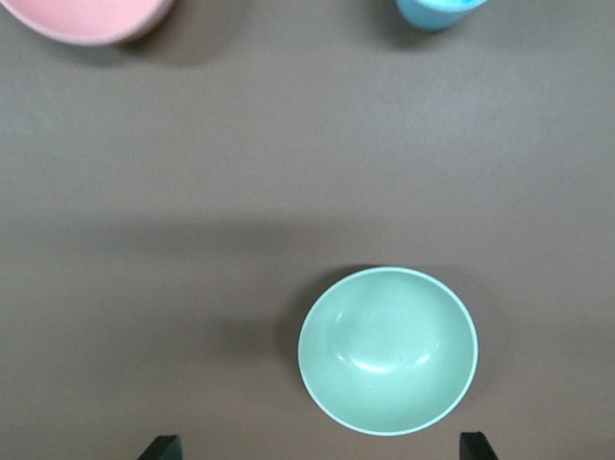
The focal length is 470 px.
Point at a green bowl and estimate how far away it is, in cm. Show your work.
Pixel: (387, 340)
Opposite edges: (326, 413), (450, 290)
Size in pixels = sqrt((450 - 326)^2 + (413 - 290)^2) = 175 px
Actual size: about 13.4 cm
Depth = focal length * actual size / size in pixels = 470 * 13.4 / 175 = 36.0 cm
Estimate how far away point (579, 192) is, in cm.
37.5
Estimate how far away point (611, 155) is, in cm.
36.8
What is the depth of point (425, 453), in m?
0.426
